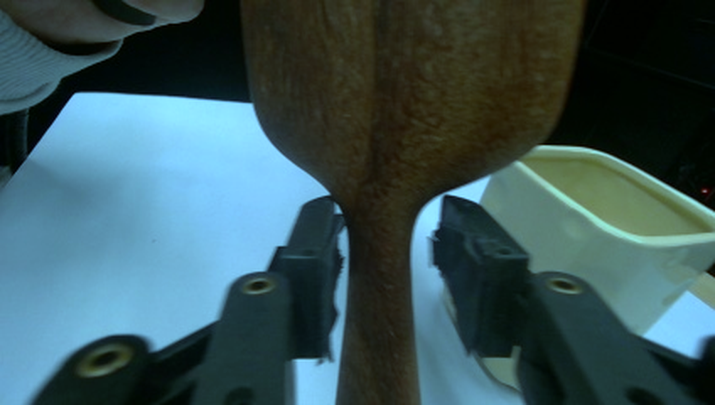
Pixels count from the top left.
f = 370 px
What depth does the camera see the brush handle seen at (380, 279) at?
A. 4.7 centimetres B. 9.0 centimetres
B. 9.0 centimetres

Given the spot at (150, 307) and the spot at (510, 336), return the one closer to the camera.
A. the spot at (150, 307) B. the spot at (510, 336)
B. the spot at (510, 336)

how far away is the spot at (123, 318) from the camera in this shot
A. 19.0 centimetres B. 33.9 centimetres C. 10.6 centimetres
A. 19.0 centimetres

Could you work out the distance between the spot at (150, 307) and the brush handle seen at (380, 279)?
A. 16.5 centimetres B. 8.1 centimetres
A. 16.5 centimetres

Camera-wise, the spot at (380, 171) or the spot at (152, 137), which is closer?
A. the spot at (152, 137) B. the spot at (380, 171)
B. the spot at (380, 171)

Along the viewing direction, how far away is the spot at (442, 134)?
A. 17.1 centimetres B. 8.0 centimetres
B. 8.0 centimetres

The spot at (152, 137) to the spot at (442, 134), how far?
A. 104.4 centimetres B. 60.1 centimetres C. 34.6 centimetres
C. 34.6 centimetres

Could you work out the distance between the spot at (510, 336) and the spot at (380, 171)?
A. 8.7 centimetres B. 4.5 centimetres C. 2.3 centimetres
B. 4.5 centimetres

